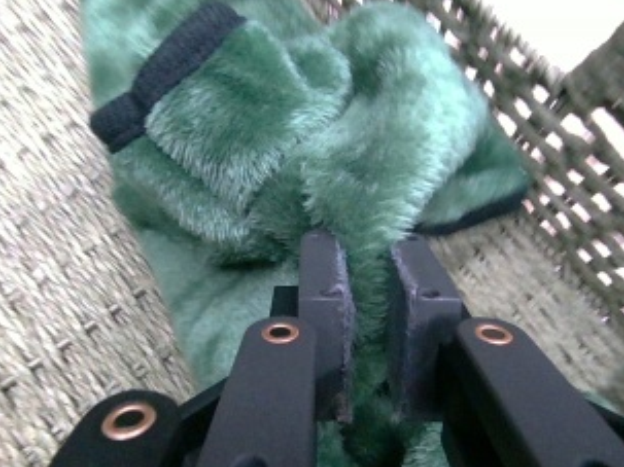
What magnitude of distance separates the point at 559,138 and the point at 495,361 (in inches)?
4.33

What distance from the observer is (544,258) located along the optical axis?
7.29 inches

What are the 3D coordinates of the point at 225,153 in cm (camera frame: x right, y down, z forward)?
(-2.3, -2.1, 11.7)

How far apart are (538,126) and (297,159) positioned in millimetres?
88

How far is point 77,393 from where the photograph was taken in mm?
158

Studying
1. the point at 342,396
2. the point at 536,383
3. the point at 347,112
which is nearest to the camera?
the point at 536,383

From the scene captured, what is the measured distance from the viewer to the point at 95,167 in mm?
181

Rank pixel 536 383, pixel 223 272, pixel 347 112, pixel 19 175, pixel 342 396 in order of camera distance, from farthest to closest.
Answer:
pixel 19 175 > pixel 223 272 > pixel 347 112 > pixel 342 396 > pixel 536 383

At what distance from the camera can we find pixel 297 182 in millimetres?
118

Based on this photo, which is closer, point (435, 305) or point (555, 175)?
point (435, 305)

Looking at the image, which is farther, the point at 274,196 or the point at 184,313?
the point at 184,313

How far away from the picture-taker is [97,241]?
0.567 feet

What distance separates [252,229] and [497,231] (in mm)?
113

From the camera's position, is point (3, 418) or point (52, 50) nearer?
point (3, 418)

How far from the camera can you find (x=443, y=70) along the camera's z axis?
0.357 ft

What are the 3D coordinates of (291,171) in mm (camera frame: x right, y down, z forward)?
(-5, -16, 118)

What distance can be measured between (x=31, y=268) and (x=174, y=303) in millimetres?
57

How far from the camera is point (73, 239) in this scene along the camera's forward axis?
17.2 centimetres

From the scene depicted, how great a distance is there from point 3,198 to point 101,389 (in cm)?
8.4

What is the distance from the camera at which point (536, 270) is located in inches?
7.25

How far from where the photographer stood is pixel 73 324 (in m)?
0.164

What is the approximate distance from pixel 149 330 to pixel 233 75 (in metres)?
0.100

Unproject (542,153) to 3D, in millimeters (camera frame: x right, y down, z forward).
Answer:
(81, -28, 155)
